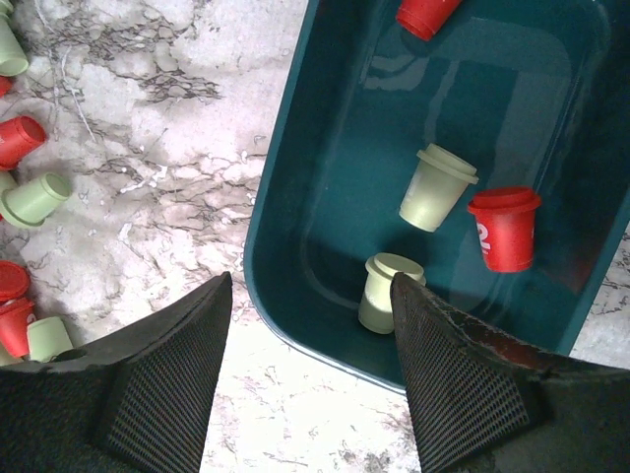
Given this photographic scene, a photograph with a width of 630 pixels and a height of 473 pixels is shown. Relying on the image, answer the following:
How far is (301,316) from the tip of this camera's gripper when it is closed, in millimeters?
85

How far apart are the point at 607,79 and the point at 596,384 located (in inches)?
8.75

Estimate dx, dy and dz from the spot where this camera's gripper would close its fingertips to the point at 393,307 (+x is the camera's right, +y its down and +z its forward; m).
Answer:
(0.035, 0.008, -0.001)

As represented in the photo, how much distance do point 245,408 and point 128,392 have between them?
0.816 feet

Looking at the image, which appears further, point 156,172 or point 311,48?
point 156,172

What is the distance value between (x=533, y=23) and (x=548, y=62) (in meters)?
0.024

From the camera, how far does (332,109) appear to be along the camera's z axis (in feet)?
0.793

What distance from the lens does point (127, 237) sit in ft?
1.006

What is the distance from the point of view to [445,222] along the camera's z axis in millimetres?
239

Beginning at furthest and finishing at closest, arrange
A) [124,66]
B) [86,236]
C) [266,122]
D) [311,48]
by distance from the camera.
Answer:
[86,236], [124,66], [266,122], [311,48]

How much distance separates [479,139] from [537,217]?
57 millimetres

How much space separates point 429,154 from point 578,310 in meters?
0.104

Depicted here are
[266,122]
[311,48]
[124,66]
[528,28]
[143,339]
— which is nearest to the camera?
[143,339]

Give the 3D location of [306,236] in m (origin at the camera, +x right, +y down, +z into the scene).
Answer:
(-0.007, -0.001, 0.260)

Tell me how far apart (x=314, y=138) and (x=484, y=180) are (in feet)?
0.346

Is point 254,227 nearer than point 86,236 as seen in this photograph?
Yes

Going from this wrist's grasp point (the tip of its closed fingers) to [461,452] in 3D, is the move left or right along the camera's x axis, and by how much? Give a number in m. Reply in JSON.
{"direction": "right", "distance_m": 0.035}

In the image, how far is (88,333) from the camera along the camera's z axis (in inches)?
12.84

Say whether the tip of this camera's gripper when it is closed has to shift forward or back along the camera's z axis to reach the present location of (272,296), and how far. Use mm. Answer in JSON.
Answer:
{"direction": "forward", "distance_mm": 70}

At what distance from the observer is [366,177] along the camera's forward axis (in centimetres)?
24.9

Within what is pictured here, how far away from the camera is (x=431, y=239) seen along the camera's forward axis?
243 mm

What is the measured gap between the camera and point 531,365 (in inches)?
2.58

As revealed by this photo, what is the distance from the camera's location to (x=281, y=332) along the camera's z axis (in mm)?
206

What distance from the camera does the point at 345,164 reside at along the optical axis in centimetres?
25.1

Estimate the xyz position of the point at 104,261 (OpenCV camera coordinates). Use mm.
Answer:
(-174, 19, 315)

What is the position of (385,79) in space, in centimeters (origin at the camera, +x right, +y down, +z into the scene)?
(4.3, -9.9, 24.0)
